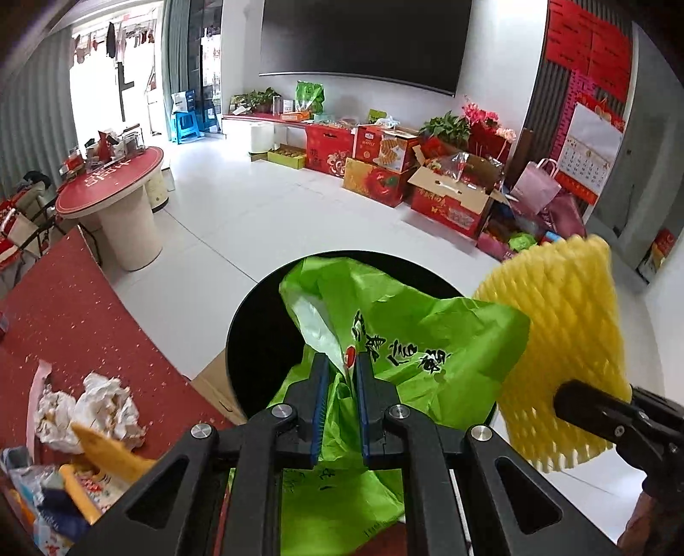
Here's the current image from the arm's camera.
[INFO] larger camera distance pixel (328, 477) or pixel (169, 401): pixel (169, 401)
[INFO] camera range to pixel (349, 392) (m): 0.1
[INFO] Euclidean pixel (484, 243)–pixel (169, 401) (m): 1.4
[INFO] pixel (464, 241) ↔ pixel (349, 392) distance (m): 1.4
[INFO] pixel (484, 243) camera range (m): 1.3
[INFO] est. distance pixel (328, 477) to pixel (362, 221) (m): 1.3
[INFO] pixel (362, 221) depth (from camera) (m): 1.3
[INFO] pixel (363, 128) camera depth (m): 1.3
